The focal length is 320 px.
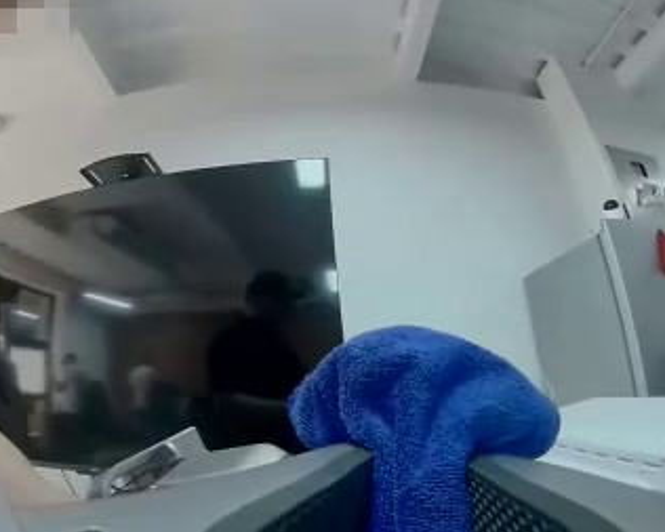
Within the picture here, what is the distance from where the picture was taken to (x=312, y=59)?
66.16 inches

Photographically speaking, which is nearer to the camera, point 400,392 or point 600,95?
point 400,392

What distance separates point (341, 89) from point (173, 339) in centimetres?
145.8

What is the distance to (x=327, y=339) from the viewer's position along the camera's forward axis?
0.667 meters

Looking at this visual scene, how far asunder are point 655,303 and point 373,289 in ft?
3.232

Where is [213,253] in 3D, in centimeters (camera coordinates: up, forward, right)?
(3.0, 74.6, -27.2)

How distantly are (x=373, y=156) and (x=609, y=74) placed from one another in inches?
70.69

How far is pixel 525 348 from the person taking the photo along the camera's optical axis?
1117mm

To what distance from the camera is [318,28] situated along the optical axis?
1513 millimetres

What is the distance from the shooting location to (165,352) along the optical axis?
0.682m

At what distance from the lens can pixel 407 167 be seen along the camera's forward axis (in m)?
1.423

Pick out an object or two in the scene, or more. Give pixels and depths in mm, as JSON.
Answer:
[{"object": "blue cloth", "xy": [421, 497], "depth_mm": 81}]

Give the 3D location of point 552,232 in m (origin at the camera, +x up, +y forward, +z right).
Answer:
(0.185, 1.290, 1.044)

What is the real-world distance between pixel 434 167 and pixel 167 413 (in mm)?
1379

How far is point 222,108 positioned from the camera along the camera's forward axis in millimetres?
1565

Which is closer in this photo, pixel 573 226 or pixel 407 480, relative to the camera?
pixel 407 480

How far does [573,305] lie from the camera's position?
0.876 metres

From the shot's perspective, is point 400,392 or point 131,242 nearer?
point 400,392
